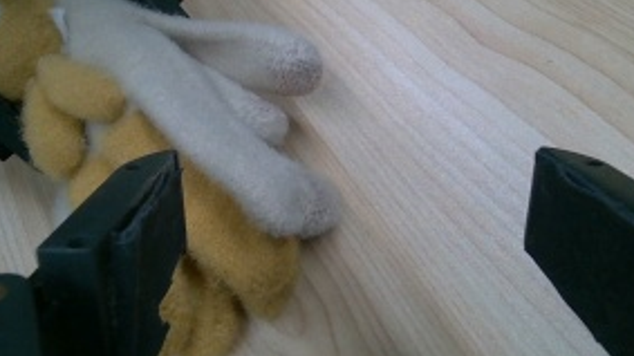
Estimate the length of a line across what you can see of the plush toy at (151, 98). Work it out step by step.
Actual span ~ 7.8 cm
Opposite edges: (47, 173), (255, 25)
Span in pixels = sqrt((255 - 47)**2 + (173 - 25)**2) = 255 px
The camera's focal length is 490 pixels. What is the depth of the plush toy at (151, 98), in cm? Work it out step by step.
Distance from the camera = focal length * actual span / span in pixels = 490 * 7.8 / 255 = 15.0 cm
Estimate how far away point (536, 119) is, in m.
0.162
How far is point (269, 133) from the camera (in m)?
0.156
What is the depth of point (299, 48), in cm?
15.9
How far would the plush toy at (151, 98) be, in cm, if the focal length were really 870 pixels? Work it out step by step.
Distance from the camera = focal length * actual span / span in pixels = 870 * 7.8 / 255 = 26.6 cm
